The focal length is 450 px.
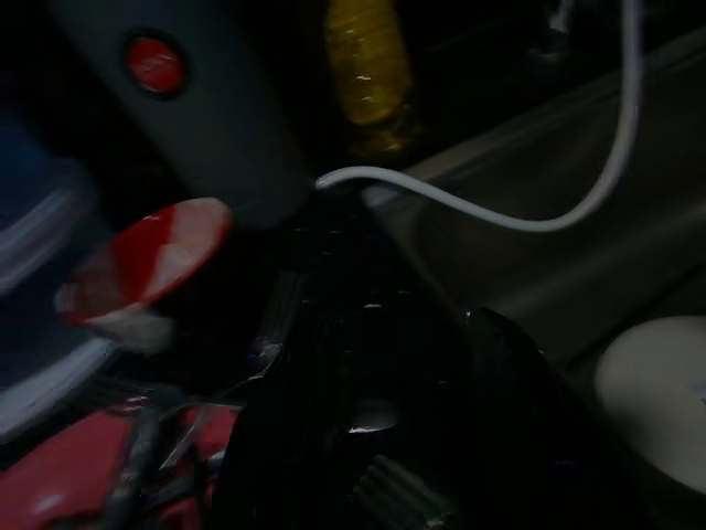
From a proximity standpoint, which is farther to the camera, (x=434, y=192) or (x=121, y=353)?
(x=434, y=192)

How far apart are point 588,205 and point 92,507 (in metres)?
0.473

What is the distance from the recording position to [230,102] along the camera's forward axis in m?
0.349

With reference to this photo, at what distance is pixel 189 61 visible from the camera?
12.67 inches

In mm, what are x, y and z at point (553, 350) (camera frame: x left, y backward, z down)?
(-211, -481, 94)

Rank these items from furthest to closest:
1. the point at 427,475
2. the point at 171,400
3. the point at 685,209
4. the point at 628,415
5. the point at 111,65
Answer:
the point at 685,209 → the point at 628,415 → the point at 111,65 → the point at 171,400 → the point at 427,475

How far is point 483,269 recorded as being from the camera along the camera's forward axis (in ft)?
1.612

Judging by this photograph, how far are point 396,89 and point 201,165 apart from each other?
0.204 m

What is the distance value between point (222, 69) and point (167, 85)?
0.138 ft

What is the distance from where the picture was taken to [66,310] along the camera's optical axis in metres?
0.287

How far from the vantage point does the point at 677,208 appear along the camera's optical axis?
1.746 feet

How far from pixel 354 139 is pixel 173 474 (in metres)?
0.349

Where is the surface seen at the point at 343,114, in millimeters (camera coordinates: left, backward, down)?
(13, -453, -150)

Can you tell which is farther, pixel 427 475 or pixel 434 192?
pixel 434 192

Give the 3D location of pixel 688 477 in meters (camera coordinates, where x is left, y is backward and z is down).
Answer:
(-0.261, -0.351, 0.168)

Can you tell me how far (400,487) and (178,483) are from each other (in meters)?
0.109

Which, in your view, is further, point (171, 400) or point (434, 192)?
point (434, 192)

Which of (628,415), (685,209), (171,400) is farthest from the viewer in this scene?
(685,209)

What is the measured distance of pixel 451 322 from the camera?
0.266 meters

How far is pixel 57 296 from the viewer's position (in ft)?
1.092

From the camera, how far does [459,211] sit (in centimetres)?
44.0

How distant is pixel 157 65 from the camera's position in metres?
0.317

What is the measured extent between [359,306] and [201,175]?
183mm
